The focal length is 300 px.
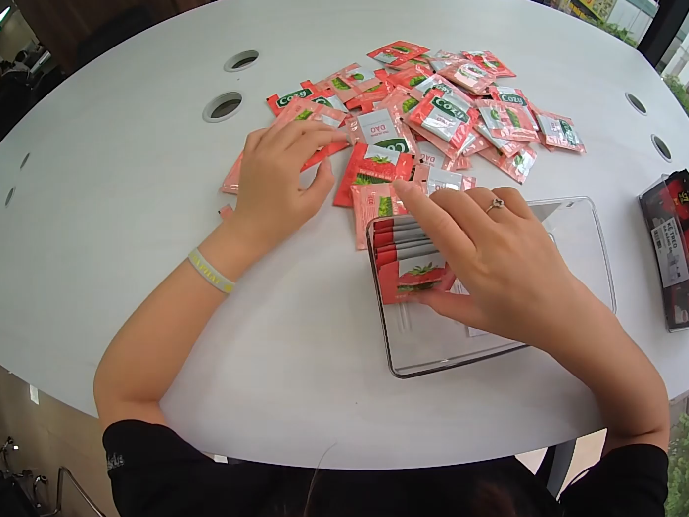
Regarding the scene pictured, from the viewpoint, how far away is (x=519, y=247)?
166 millimetres

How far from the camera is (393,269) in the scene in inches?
8.25

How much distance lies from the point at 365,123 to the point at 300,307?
0.688 feet

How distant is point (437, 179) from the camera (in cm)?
29.6

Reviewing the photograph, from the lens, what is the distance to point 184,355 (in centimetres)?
24.9

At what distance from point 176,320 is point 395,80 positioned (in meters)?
0.381

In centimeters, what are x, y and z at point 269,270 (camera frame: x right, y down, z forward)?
(-7.2, 1.1, 28.6)

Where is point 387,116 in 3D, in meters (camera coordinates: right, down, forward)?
(0.046, -0.159, 0.312)

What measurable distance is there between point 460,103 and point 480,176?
104 mm

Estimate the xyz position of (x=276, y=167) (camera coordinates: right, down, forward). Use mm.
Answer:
(-57, -76, 240)

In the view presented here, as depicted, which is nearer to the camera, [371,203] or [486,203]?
[486,203]

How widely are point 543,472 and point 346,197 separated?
575 millimetres

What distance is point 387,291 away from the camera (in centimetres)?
23.8

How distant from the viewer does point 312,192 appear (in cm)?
26.5

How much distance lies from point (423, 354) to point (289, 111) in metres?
0.310

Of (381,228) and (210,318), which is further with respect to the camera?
(210,318)

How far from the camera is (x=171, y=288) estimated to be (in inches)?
9.44

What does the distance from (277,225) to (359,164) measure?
113mm

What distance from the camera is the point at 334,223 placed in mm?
300

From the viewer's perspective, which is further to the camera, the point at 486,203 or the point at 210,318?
the point at 210,318

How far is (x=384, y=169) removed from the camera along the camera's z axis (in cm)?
30.3
